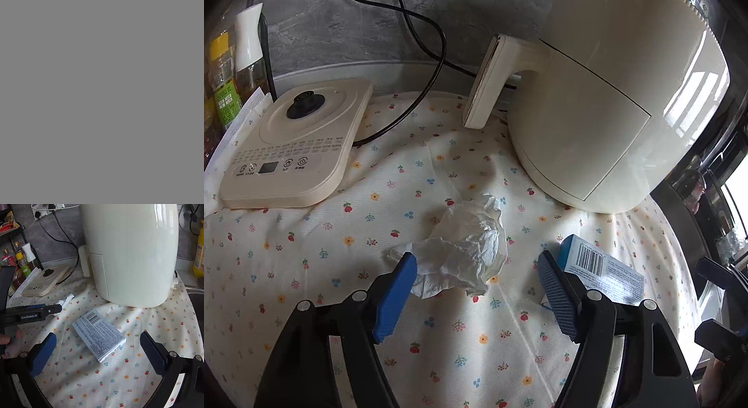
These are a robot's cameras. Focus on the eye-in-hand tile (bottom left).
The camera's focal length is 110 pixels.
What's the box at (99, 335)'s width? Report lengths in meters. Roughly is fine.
Somewhere near 0.06 meters.

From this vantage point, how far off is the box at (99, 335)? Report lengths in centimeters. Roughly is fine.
About 19 centimeters.

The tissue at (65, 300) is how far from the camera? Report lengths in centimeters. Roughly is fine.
I'd say 26 centimeters.

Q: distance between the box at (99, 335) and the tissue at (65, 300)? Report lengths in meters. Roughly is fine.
Just about 0.13 meters.

